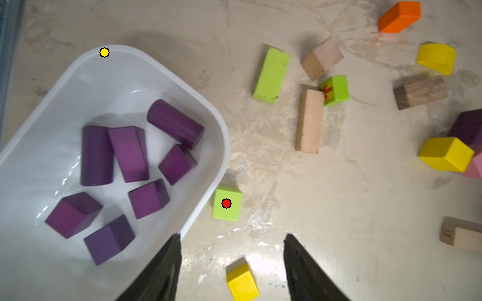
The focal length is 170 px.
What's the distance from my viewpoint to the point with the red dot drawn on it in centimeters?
About 18.3 centimeters
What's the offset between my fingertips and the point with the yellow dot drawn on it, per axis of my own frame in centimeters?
11.2 centimeters to the left, 9.0 centimeters up, 10.4 centimeters forward
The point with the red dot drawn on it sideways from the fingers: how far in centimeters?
0.8 centimeters to the left
